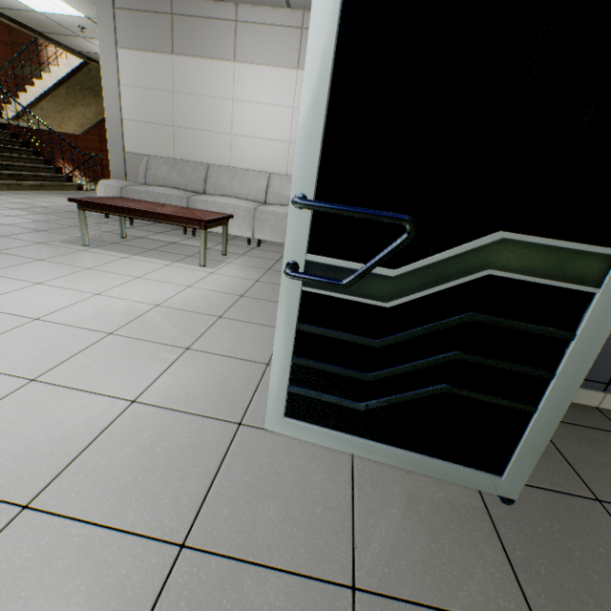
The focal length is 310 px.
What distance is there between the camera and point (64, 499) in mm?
961

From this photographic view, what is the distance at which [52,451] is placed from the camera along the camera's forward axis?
111 cm

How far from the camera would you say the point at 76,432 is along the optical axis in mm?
1194

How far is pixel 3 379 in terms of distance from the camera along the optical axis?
4.61ft

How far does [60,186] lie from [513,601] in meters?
10.5

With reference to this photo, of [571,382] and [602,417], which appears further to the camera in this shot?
[602,417]

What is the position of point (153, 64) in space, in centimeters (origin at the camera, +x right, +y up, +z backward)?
(-243, 385, -488)

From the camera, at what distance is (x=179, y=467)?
1118 millimetres

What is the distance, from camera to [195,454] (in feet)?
3.86

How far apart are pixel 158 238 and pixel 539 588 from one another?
489cm

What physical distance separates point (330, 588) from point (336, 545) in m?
0.11

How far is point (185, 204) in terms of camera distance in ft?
15.4

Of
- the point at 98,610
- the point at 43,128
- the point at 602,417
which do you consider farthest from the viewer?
the point at 43,128

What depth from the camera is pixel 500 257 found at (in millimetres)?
907

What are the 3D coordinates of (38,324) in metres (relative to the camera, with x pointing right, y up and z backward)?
(-1.64, -0.11, -1.88)

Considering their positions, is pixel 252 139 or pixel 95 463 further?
pixel 252 139

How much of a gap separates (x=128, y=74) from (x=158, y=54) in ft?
2.06

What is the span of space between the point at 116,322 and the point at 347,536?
6.08 feet

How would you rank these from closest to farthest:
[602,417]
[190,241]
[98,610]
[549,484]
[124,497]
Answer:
[98,610] → [124,497] → [549,484] → [602,417] → [190,241]

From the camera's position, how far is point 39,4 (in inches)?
211

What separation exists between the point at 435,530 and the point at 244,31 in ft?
20.2

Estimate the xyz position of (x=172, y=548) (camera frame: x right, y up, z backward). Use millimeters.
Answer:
(-383, -699, -879)
